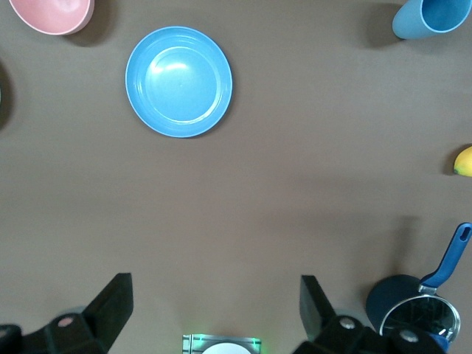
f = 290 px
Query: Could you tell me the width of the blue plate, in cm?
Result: About 20.0 centimetres
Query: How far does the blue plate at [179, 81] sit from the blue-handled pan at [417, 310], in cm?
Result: About 68.3 centimetres
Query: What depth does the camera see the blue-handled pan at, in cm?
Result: About 60.3 centimetres
